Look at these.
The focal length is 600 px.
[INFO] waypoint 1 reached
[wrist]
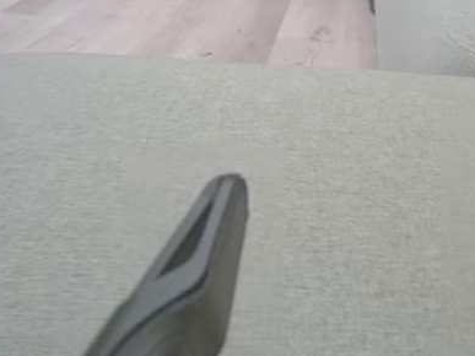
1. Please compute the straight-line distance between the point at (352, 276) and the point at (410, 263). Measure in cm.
2.6 cm
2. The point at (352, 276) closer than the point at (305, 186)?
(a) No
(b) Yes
b
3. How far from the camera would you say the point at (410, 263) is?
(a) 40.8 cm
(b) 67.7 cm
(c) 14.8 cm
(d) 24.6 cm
d
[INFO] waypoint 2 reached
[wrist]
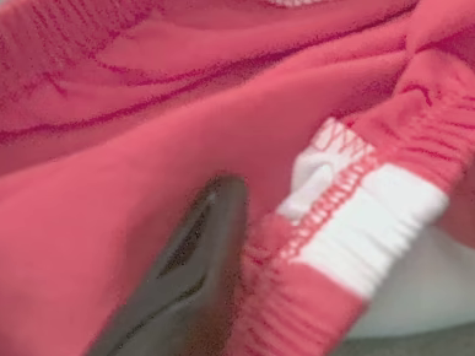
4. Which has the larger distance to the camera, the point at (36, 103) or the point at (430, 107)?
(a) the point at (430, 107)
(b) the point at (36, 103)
b
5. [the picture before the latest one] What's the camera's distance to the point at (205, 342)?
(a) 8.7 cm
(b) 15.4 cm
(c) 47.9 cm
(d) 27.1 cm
a
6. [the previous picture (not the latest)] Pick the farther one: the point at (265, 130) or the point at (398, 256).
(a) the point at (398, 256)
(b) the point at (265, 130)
b
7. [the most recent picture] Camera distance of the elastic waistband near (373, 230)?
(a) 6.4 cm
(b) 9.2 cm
b
